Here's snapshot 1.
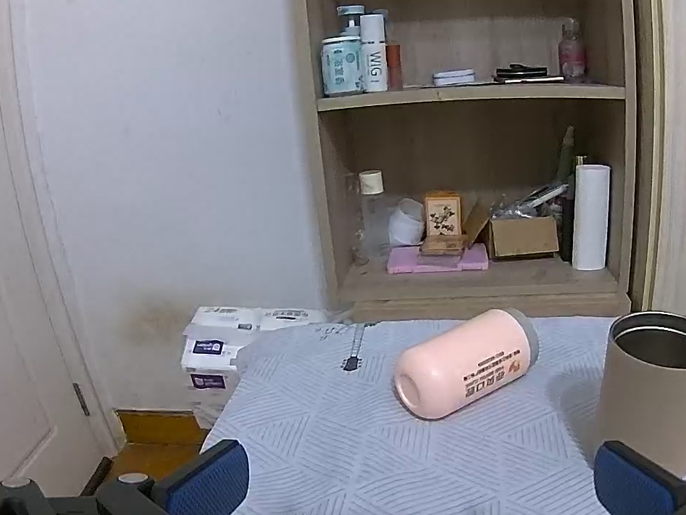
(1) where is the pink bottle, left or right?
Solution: Right.
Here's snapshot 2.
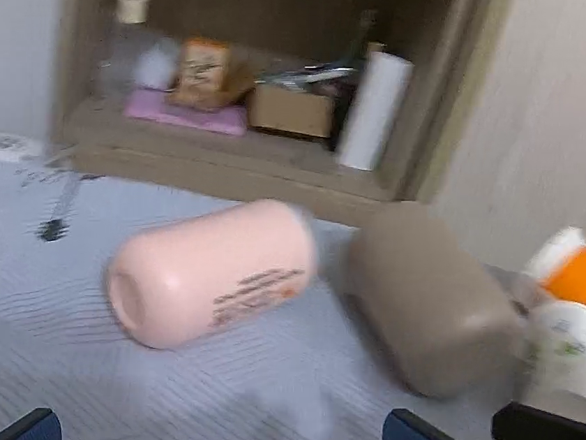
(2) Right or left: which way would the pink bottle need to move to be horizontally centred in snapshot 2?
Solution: Right.
